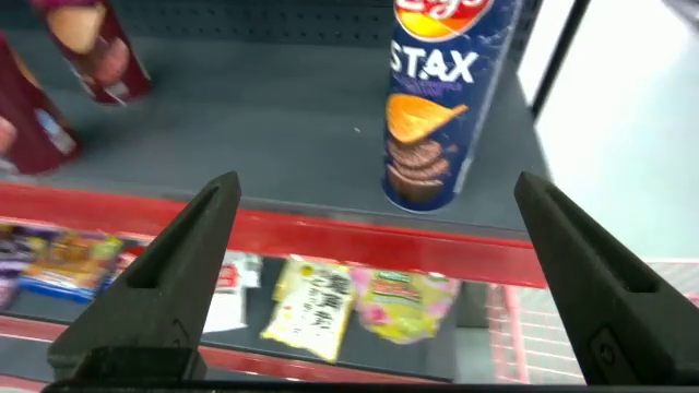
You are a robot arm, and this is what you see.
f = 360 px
I need to know: is the navy tubes at pixel <443, 98> over 10 cm from the camera?

yep

How far from the camera would you say the spot at <156, 62> is? (Unit: cm) Leave out the unit.

46.8

Would you say the spot at <274, 293> is behind the spot at <225, 137>, depth-wise, from the camera's view?

yep

Say the depth of the spot at <185, 324>. (Unit: cm) Leave out the unit.

8.4

